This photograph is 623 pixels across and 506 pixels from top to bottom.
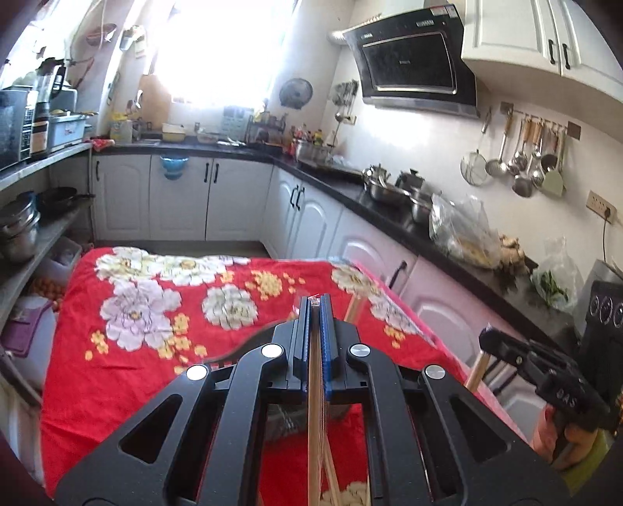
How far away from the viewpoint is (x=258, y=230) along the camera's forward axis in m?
1.728

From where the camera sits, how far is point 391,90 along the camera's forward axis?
119.4cm

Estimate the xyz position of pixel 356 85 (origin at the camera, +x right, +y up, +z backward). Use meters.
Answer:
(0.365, 1.324, -1.603)

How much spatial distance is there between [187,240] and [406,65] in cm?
177.8

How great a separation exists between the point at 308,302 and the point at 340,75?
91.46 inches

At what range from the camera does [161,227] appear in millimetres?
1378

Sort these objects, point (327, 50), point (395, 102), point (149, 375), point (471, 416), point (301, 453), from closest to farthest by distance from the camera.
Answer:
point (471, 416) → point (301, 453) → point (149, 375) → point (395, 102) → point (327, 50)

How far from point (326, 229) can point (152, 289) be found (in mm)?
770

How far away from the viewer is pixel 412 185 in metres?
1.118

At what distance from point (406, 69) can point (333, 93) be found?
100.2 centimetres

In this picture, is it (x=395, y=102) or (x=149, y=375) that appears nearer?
(x=149, y=375)

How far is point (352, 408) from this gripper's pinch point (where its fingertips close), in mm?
267

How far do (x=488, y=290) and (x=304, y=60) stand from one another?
2.233 metres

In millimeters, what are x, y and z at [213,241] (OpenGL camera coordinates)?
(-694, 46, -1619)

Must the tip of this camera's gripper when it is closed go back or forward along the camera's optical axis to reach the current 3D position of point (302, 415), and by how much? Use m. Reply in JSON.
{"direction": "forward", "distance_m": 0.076}

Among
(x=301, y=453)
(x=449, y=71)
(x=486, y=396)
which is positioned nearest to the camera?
(x=301, y=453)

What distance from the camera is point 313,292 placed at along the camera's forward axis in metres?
0.547

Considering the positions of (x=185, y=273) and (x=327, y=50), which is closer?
(x=185, y=273)

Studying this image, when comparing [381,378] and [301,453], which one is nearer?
[381,378]

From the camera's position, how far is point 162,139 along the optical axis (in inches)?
54.38

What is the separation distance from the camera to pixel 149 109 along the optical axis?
51.98 inches

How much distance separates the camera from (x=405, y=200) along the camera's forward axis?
2.872ft

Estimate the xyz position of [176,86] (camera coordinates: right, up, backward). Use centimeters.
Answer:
(-109.1, 131.2, -139.5)

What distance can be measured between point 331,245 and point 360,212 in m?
0.232

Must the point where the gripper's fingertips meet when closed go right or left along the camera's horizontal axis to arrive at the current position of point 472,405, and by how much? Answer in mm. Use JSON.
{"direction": "right", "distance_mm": 46}

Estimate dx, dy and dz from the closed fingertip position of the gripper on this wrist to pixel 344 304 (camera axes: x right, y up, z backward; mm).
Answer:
(75, -93, -403)

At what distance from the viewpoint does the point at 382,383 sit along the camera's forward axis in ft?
0.201
